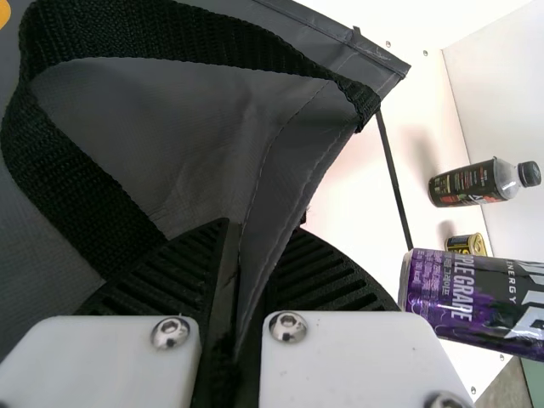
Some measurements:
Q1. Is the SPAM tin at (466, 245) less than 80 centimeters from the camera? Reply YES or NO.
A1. YES.

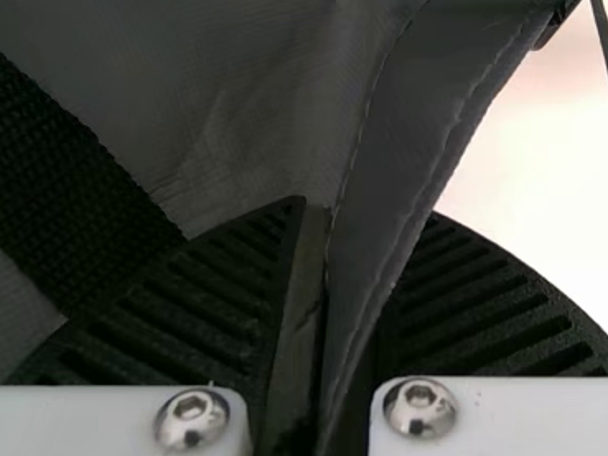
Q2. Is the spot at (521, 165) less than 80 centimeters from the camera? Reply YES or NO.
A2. YES.

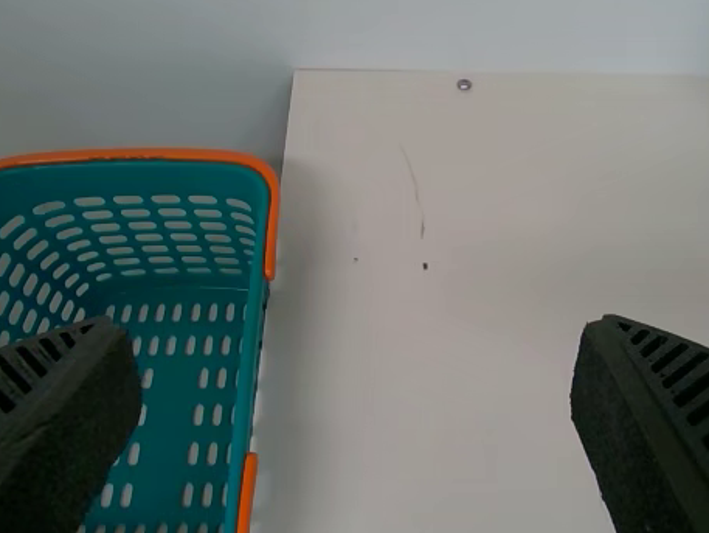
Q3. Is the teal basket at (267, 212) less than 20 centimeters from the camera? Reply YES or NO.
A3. NO.

